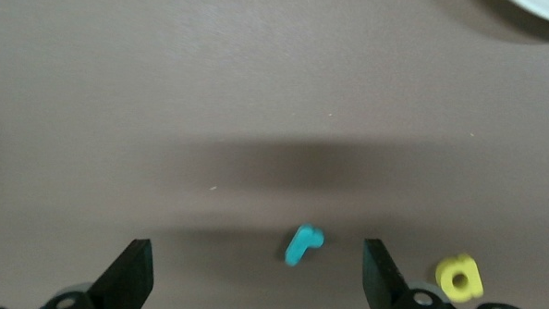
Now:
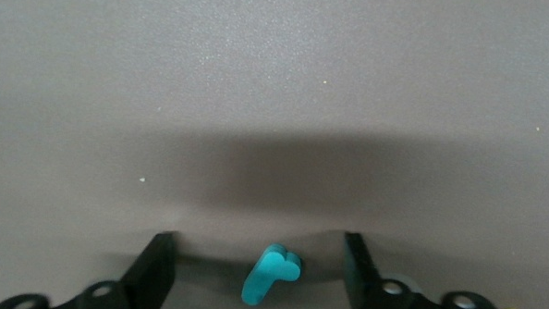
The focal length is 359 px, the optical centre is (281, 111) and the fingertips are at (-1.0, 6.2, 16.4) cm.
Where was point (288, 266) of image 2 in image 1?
[316, 237]
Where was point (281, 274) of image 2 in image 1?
[311, 243]
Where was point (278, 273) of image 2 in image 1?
[309, 242]
